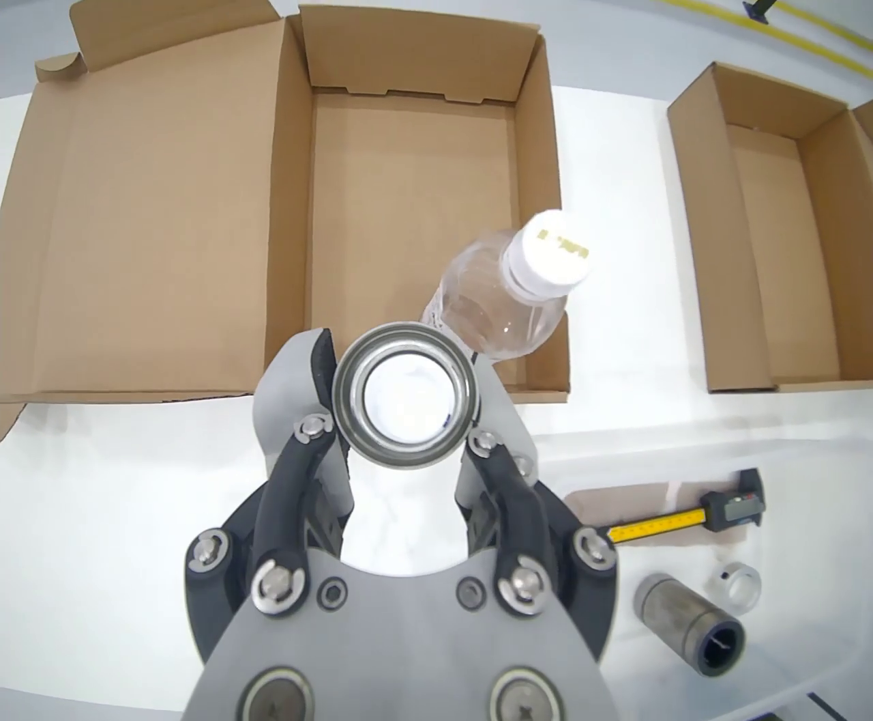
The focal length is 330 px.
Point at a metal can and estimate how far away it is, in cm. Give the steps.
Position in the image: (404, 386)
Endpoints: (333, 395), (479, 395)
Size in the image = 479 - 333 = 146 px
Real size ~ 4.6 cm
Depth = focal length * real size / size in the image = 330 * 4.6 / 146 = 10.4 cm
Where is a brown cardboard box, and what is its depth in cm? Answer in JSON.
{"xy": [228, 179], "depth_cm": 23.3}
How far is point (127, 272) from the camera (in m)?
0.234
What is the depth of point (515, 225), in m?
0.308
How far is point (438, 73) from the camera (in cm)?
28.6
